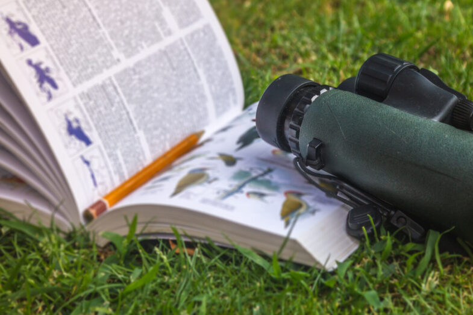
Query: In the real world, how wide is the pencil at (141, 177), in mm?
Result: 7 mm, roughly.
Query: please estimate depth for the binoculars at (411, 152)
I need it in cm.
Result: It's about 41.1 cm away.
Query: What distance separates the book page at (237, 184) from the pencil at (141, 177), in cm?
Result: About 5.9 cm.
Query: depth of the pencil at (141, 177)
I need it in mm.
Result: Its depth is about 495 mm.
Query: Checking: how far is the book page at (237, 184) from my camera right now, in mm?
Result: Around 469 mm.
